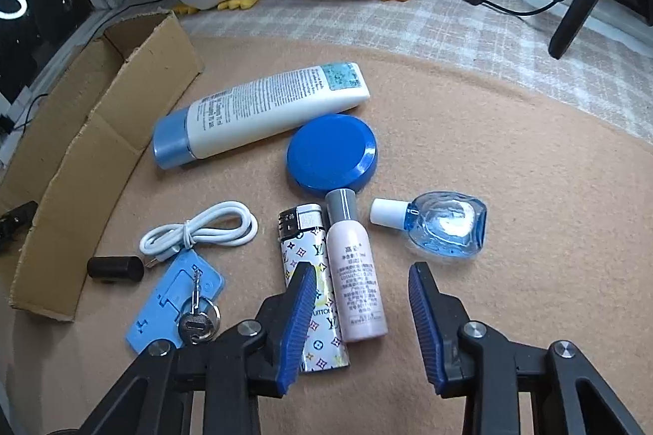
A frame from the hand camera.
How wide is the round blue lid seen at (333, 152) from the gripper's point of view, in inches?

1.9 inches

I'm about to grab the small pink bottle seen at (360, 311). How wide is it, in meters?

0.019 meters

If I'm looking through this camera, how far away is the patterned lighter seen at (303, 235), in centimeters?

14.7 centimeters

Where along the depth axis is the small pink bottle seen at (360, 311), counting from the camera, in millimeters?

121 millimeters

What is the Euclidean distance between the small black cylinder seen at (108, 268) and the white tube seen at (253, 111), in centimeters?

14.3 centimeters

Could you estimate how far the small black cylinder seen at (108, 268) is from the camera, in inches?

5.8 inches

